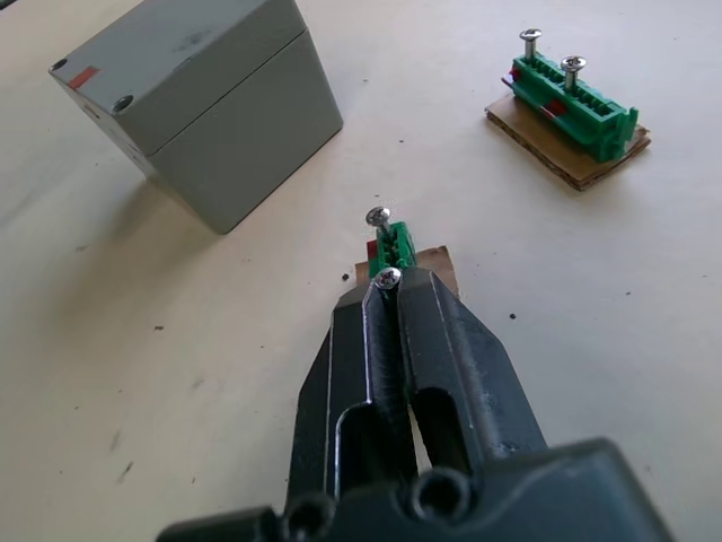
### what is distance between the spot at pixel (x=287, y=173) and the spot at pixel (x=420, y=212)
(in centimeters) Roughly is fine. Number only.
6

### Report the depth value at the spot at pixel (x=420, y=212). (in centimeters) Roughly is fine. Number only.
15

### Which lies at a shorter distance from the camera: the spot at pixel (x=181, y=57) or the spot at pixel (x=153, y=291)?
spot at pixel (x=181, y=57)

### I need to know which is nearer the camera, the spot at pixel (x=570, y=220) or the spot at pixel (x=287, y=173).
spot at pixel (x=570, y=220)

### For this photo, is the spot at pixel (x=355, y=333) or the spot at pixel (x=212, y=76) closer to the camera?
spot at pixel (x=355, y=333)

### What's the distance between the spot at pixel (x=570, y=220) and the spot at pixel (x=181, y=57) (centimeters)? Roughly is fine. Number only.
13

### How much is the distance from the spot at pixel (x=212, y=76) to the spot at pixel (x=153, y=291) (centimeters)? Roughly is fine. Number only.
8

